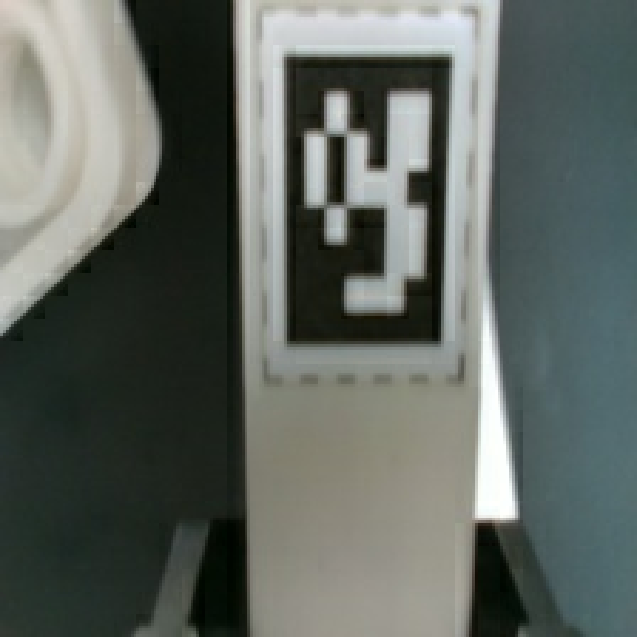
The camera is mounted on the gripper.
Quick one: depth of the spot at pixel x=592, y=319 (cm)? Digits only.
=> 15.8
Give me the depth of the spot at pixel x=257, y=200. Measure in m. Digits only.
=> 0.071
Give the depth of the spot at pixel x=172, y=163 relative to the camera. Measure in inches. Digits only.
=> 5.6
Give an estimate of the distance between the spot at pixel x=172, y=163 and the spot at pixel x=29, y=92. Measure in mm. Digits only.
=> 42
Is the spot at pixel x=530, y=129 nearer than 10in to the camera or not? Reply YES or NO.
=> YES
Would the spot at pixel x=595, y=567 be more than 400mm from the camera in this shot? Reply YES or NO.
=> NO
